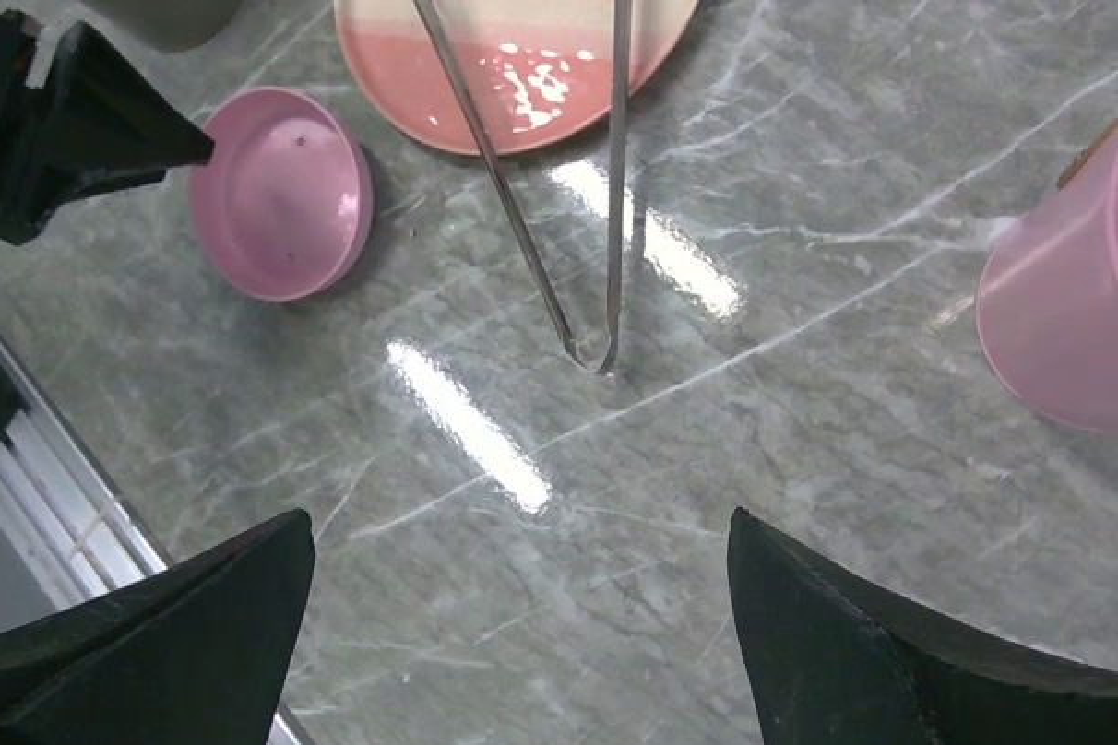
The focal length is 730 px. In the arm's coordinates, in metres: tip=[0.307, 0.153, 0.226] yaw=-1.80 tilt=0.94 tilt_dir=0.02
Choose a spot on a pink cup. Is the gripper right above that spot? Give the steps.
Pink cup: pixel (1050, 277)
Where the gripper would land: (680, 486)
Offset right in the image ≈ 0.131 m
Offset up in the image ≈ 0.072 m
Image right, in the arm's axes = (cos(yaw), sin(yaw)) = (cos(-1.80), sin(-1.80)) = (-0.227, -0.974)
Image up, in the arm's axes = (-sin(yaw), cos(yaw)) = (0.974, -0.227)
Move = offset right · image right + offset up · image up = 0.131 · (-0.227, -0.974) + 0.072 · (0.974, -0.227) = (0.040, -0.144) m
Goal = tip + move = (0.307, 0.153) + (0.040, -0.144) = (0.347, 0.009) m
Distance to move = √(0.040² + (-0.144)²) = 0.149 m
Lined up (within 0.02 m)? 0.149 ≥ 0.02, so no
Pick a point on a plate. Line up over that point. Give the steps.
Plate: pixel (537, 56)
Where the gripper would land: (680, 486)
Offset right in the image ≈ -0.070 m
Offset up in the image ≈ 0.219 m
Image right, in the arm's axes = (cos(yaw), sin(yaw)) = (cos(-1.80), sin(-1.80)) = (-0.227, -0.974)
Image up, in the arm's axes = (-sin(yaw), cos(yaw)) = (0.974, -0.227)
Move = offset right · image right + offset up · image up = -0.070 · (-0.227, -0.974) + 0.219 · (0.974, -0.227) = (0.229, 0.018) m
Goal = tip + move = (0.307, 0.153) + (0.229, 0.018) = (0.536, 0.171) m
Distance to move = √(0.229² + 0.018²) = 0.230 m
Lined up before the move (within 0.02 m)? 0.230 ≥ 0.02, so no
